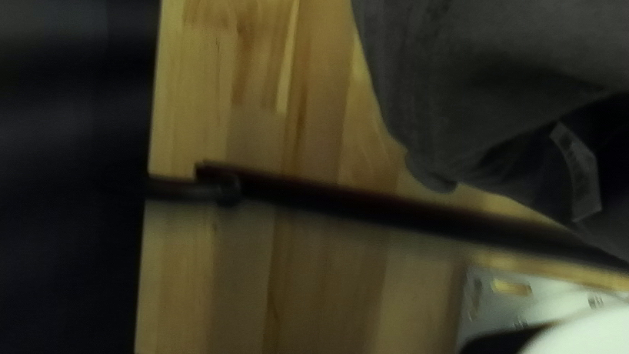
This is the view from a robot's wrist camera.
<question>hey which is further back, the surface at 66,60 or the surface at 108,276</question>
<answer>surface at 108,276</answer>
<question>Tell me if the surface at 409,217 is beyond 0.3 m from the camera. Yes or no?</question>
<answer>yes</answer>
<question>Who is nearer to the camera, the surface at 195,52 or the surface at 69,191?</question>
<answer>surface at 195,52</answer>
